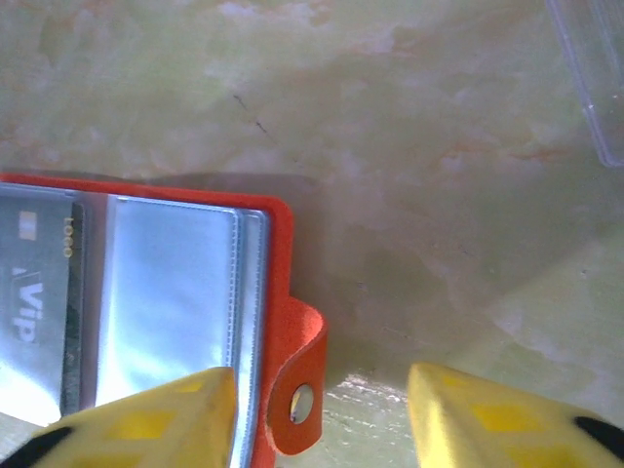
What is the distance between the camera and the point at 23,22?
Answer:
15.9 cm
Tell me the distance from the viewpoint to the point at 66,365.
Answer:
14.6 cm
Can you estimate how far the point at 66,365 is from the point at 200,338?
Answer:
6.2 cm
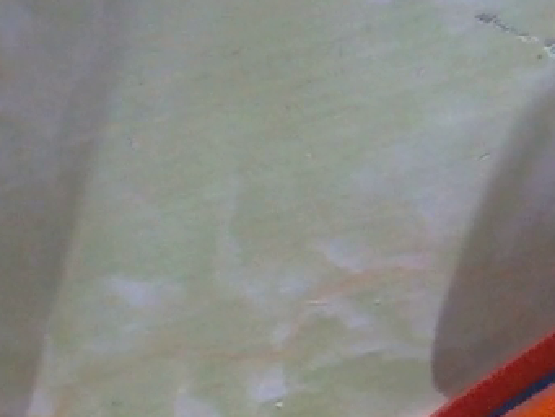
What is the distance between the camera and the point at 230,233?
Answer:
9.3 cm
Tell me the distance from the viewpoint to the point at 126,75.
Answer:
9.1 cm
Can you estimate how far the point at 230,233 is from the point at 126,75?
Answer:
2.6 cm
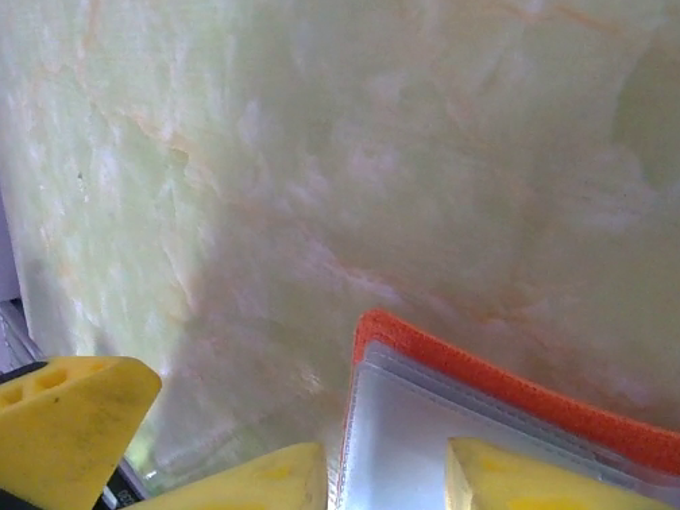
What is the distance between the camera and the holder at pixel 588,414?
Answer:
9.1 cm
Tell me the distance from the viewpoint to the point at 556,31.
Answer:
8.6 cm
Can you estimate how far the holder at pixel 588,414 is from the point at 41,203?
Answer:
35.3 cm
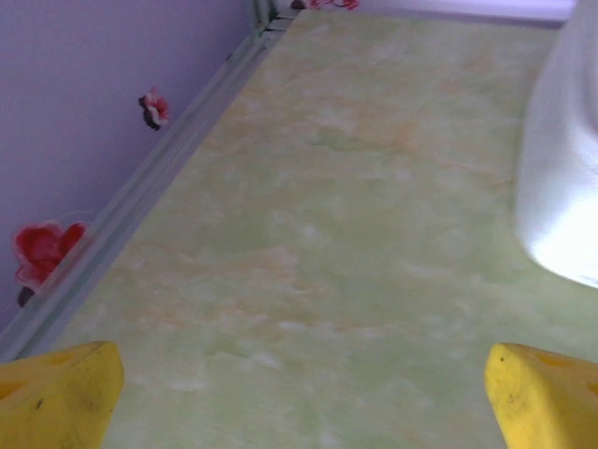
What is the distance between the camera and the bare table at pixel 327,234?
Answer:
26.7 cm
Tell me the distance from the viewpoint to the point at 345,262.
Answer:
25.2 cm
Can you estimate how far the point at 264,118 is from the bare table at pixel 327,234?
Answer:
14.7 cm
